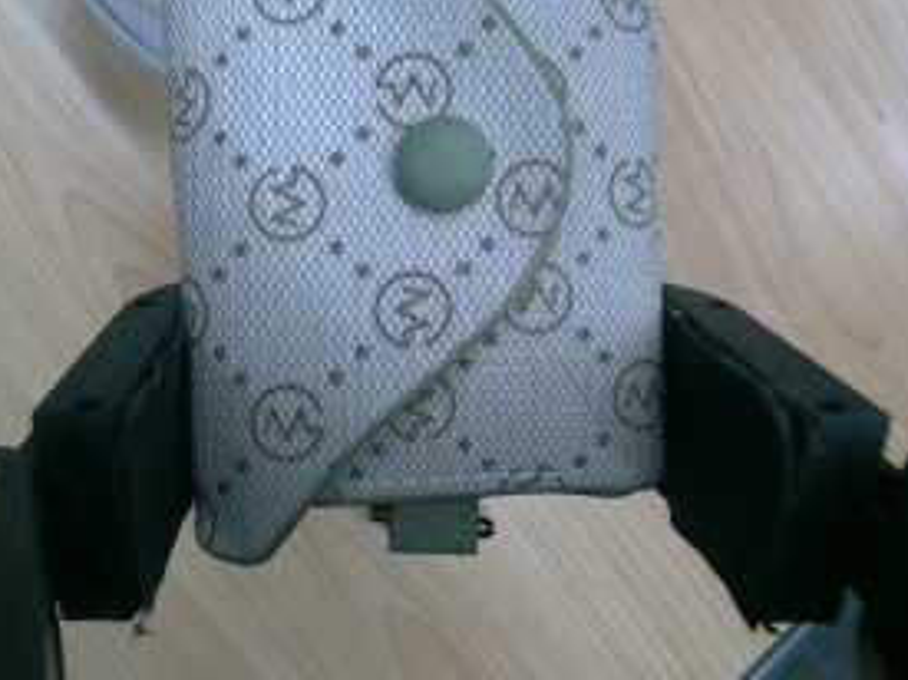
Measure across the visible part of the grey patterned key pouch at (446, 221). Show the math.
Actual span ≈ 5.3 cm
Endpoints: (182, 226), (650, 218)
Span in pixels = sqrt((650 - 182)^2 + (226 - 218)^2) = 468 px
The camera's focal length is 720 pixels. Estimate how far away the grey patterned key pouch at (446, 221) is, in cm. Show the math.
Depth = focal length * actual span / span in pixels = 720 * 5.3 / 468 = 8.2 cm
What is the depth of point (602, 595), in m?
0.266
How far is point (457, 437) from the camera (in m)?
0.080
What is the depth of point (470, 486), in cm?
8.1
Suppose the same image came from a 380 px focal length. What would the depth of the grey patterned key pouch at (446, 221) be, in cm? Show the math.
Depth = focal length * actual span / span in pixels = 380 * 5.3 / 468 = 4.3 cm
